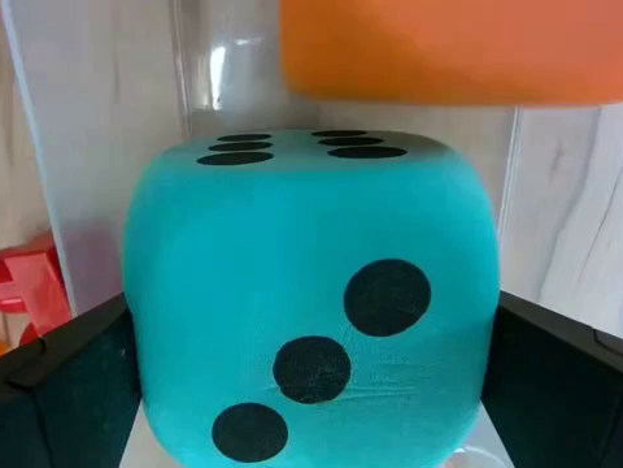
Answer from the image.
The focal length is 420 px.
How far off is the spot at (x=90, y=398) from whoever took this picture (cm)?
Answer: 6.9
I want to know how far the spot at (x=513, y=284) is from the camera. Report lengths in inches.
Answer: 6.9
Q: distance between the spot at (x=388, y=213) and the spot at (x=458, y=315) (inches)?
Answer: 1.0
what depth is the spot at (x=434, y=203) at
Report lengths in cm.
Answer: 7.6
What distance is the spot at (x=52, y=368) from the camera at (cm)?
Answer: 6.0
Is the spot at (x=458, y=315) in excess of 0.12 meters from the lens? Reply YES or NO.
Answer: NO
